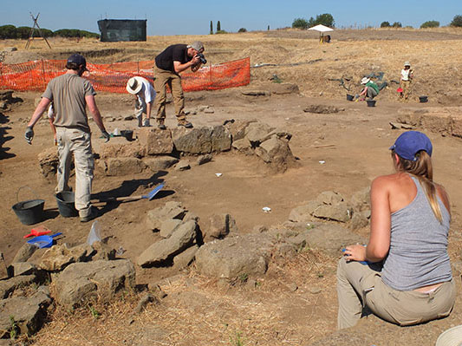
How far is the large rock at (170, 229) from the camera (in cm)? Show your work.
Edges: (161, 236), (179, 219)
True span ≈ 32.6 cm
Span in pixels = √((179 − 161)² + (236 − 219)²) = 25 px
Focal length ≈ 440 px
Distance from the camera = focal length × true span / span in pixels = 440 × 32.6 / 25 = 573.8 cm
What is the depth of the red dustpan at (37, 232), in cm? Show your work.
Edges: (23, 236), (51, 231)
True span ≈ 39.7 cm
Span in pixels = √((51 − 23)² + (236 − 231)²) = 28 px
Distance from the camera = focal length × true span / span in pixels = 440 × 39.7 / 28 = 623.9 cm
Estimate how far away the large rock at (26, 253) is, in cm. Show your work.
Edges: (30, 244), (14, 263)
True span ≈ 30.8 cm
Span in pixels = √((30 − 14)² + (263 − 244)²) = 25 px
Distance from the camera = focal length × true span / span in pixels = 440 × 30.8 / 25 = 542.1 cm
